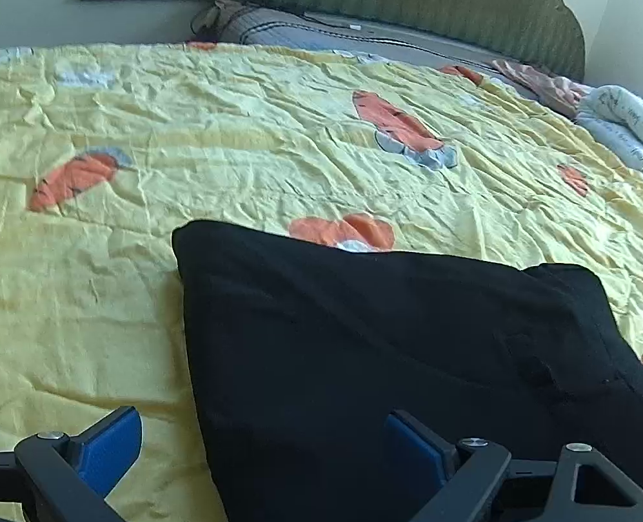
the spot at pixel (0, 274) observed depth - 22 cm
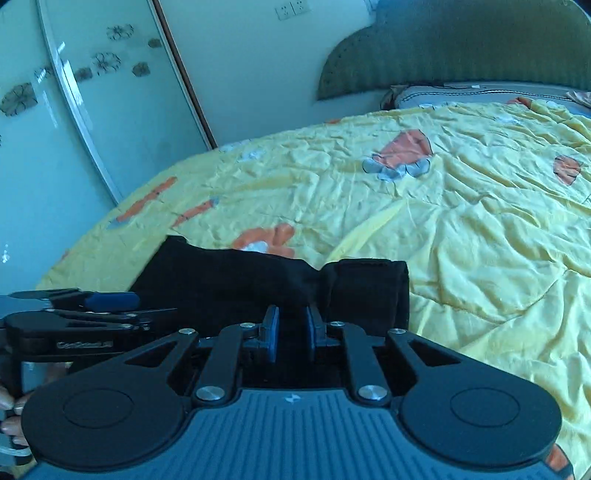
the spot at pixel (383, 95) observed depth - 114 cm
